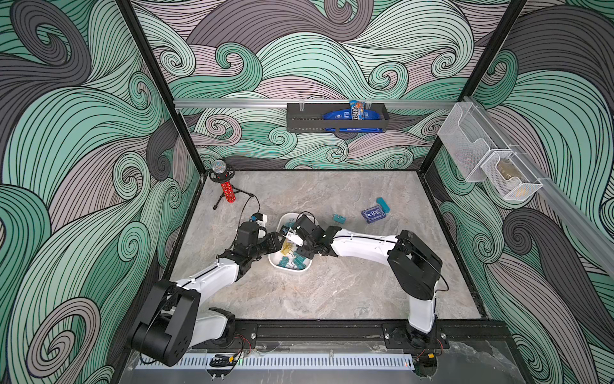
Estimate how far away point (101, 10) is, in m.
0.66
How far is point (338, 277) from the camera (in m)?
0.88
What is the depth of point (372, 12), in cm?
75.2
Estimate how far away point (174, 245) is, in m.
1.01
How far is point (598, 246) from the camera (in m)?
0.51
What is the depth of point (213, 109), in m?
1.01
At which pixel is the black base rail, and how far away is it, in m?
(455, 340), 0.747 m
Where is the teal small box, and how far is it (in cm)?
(385, 207), 106.6 cm
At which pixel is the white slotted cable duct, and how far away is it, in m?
(187, 361), 0.710 m
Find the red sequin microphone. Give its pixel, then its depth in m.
(221, 173), 0.876 m
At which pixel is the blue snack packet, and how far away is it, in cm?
(357, 107), 92.1 cm
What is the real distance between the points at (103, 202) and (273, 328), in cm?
64.2
